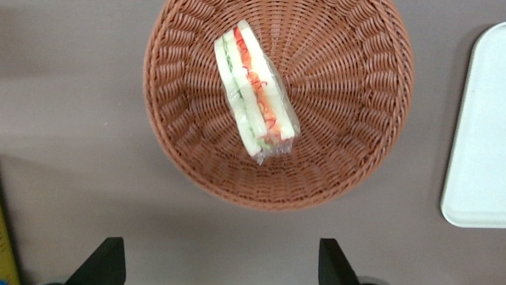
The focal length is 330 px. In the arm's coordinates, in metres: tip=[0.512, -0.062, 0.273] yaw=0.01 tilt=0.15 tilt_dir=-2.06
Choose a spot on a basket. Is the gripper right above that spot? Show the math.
Basket: at (349, 38)
Spot straight below the gripper: (246, 148)
Offset right in the picture ~ 0.110 m
Offset up in the picture ~ 0.095 m
Picture right, in the arm's axes = (cos(yaw), sin(yaw)) = (cos(0.01), sin(0.01)) = (1.000, 0.010)
Picture up, in the arm's axes = (-sin(yaw), cos(yaw)) = (-0.010, 1.000)
Move = offset right * picture right + offset up * picture up = 0.110 * (1.000, 0.010) + 0.095 * (-0.010, 1.000) = (0.109, 0.096) m
Goal = tip + move = (0.512, -0.062) + (0.109, 0.096) = (0.621, 0.034) m
Length of the move = sqrt(0.109**2 + 0.096**2) = 0.145 m
Lined up (within 0.02 m)? 0.145 >= 0.02, so no
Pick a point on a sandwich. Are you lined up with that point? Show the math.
Sandwich: at (255, 91)
Spot straight below the gripper: (246, 148)
Offset right in the picture ~ 0.007 m
Offset up in the picture ~ 0.047 m
Picture right, in the arm's axes = (cos(yaw), sin(yaw)) = (cos(0.01), sin(0.01)) = (1.000, 0.010)
Picture up, in the arm's axes = (-sin(yaw), cos(yaw)) = (-0.010, 1.000)
Move = offset right * picture right + offset up * picture up = 0.007 * (1.000, 0.010) + 0.047 * (-0.010, 1.000) = (0.007, 0.047) m
Goal = tip + move = (0.512, -0.062) + (0.007, 0.047) = (0.519, -0.015) m
Length of the move = sqrt(0.007**2 + 0.047**2) = 0.048 m
Lined up (within 0.02 m)? 0.048 >= 0.02, so no
